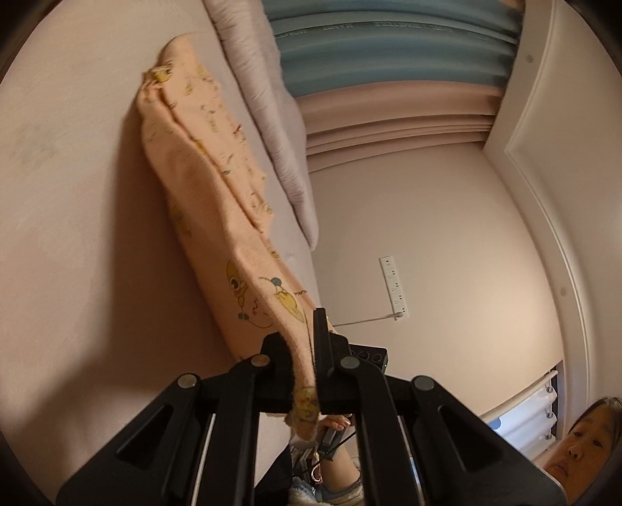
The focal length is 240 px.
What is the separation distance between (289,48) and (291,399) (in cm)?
136.8

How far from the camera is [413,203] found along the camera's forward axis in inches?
62.48

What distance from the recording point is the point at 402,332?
4.443 ft

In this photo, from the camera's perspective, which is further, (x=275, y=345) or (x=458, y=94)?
(x=458, y=94)

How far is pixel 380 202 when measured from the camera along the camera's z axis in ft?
5.289

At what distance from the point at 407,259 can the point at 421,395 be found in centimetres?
154.6

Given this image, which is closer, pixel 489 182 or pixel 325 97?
pixel 325 97

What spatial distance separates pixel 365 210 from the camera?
1600 millimetres

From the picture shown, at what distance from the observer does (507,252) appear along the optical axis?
55.16 inches

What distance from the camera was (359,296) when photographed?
144.0 centimetres

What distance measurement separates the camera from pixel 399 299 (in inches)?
55.57

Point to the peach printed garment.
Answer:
[218,187]

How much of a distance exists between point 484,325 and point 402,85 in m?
1.699

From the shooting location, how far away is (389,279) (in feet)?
4.765

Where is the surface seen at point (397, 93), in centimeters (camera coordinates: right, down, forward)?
(57.6, -103.0, 120.8)

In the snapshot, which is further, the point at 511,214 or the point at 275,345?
the point at 511,214

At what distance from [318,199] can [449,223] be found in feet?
3.165

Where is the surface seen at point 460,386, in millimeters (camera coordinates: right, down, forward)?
(1022, 877, 1199)
